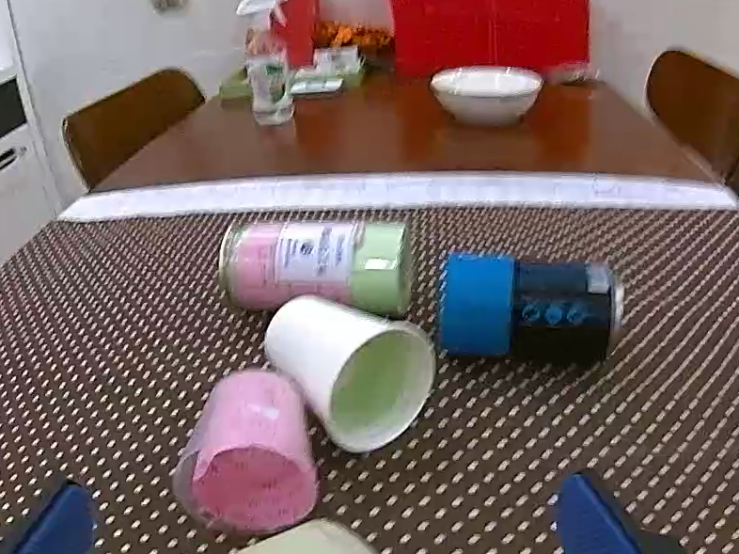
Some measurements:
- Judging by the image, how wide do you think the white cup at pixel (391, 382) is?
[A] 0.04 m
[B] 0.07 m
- B
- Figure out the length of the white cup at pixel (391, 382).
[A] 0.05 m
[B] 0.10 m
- B
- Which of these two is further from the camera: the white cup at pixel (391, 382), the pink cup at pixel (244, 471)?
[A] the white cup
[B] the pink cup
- A
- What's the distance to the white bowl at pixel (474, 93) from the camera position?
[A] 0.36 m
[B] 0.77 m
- B
